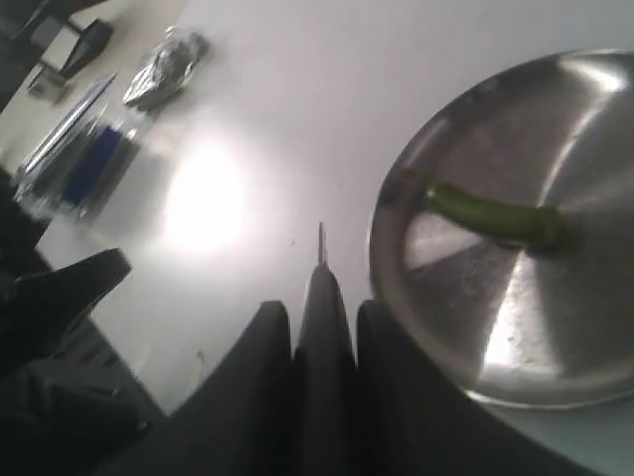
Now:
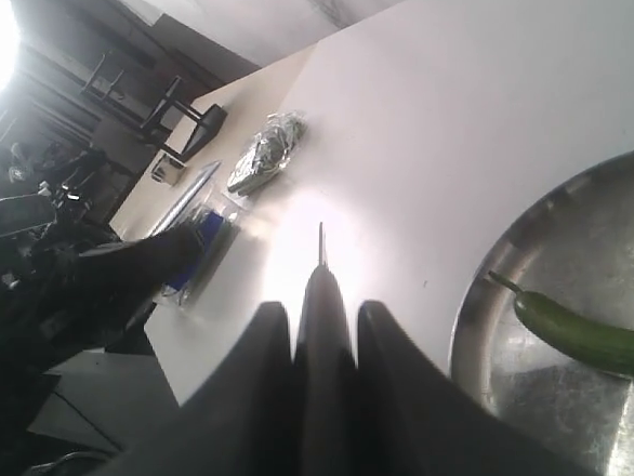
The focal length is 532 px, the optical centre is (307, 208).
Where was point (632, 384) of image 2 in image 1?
[523, 251]
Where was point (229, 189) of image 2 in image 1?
[127, 104]
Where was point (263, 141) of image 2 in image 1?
[163, 54]
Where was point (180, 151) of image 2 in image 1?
[60, 68]
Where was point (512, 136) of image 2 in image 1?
[423, 48]
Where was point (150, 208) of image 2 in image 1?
[26, 130]
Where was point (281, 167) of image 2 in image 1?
[184, 83]
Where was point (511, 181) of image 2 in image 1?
[422, 89]
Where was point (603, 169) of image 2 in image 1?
[506, 73]
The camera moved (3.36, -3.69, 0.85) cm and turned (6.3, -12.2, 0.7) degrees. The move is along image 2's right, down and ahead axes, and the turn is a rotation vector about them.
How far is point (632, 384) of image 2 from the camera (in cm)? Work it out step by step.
In image 1: (523, 251)
Lens distortion: small
With the camera's turn undone = (523, 251) rotated by (-6.3, 12.2, -0.7) degrees = (676, 316)
Disparity in y = 316 - 384 = -68 px
Pixels from centre = 316 - 208 = 108 px
Depth = (focal length * move down - pixels from centre * move ahead) / disparity = (532 * (-3.69) - 108 * 0.85) / (-68) = (-1963.08 - 91.8) / (-68) = -2054.88 / (-68) = 30.2 cm
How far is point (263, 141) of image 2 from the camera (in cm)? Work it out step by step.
In image 1: (163, 54)
Lens distortion: small
With the camera's turn undone = (163, 54) rotated by (-6.3, 12.2, -0.7) degrees = (280, 121)
Disparity in y = 121 - 141 = -20 px
Pixels from centre = 121 - 208 = -87 px
Depth = (focal length * move down - pixels from centre * move ahead) / disparity = (532 * (-3.69) - (-87) * 0.85) / (-20) = (-1963.08 - (-73.95)) / (-20) = -1889.13 / (-20) = 94.5 cm
